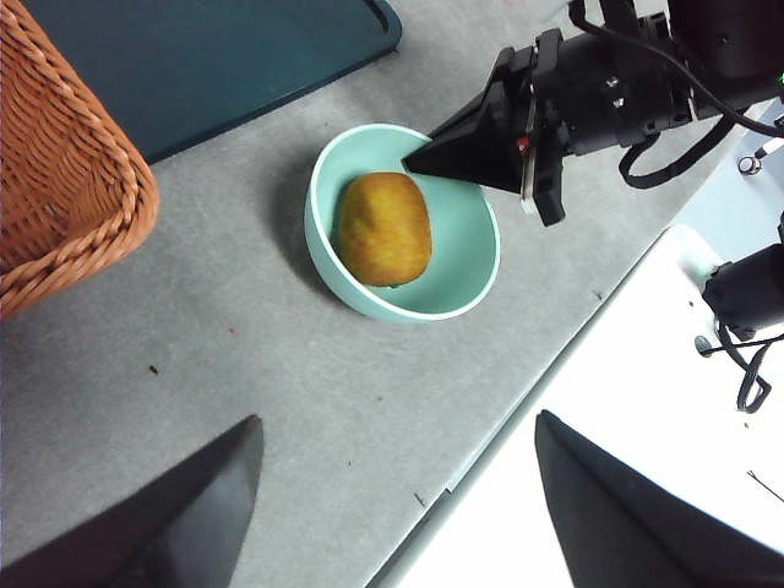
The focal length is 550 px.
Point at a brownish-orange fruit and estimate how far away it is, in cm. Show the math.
Location: (385, 230)
Edge pixels: (384, 172), (384, 286)
Size in the image = 286 - 172 = 114 px
Real size ≈ 6.7 cm
Depth = focal length × real size / size in the image = 550 × 6.7 / 114 = 32.3 cm
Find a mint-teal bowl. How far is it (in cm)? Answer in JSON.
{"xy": [472, 262], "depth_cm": 33.5}
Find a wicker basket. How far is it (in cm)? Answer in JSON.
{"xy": [60, 173], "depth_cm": 26.5}
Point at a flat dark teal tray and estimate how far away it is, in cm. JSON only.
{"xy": [195, 60], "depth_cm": 34.9}
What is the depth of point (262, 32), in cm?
38.1
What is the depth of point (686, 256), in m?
0.496
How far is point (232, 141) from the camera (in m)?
0.345
